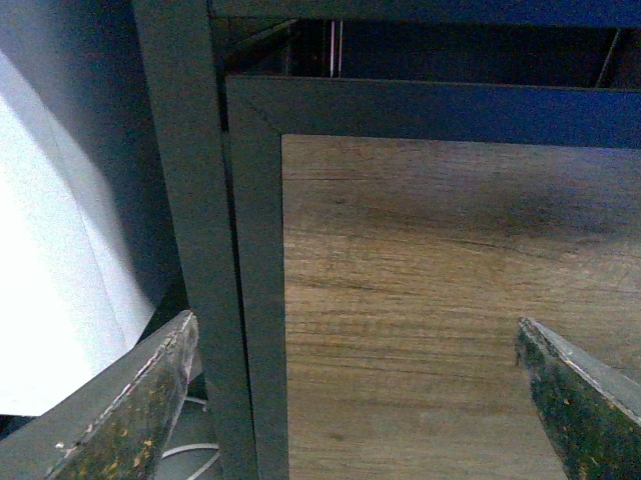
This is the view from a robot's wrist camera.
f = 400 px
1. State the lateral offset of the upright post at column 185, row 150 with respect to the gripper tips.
Left 80 millimeters.
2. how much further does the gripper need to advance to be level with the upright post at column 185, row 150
Around 131 millimeters.
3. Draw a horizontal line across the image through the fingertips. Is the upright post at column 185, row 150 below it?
No.
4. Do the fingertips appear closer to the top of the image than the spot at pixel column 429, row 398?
Yes.
